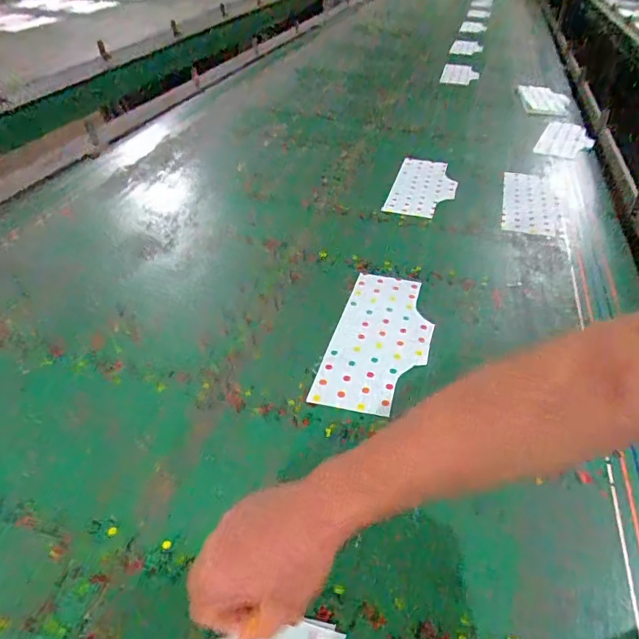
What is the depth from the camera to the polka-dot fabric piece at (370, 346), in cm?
70.9
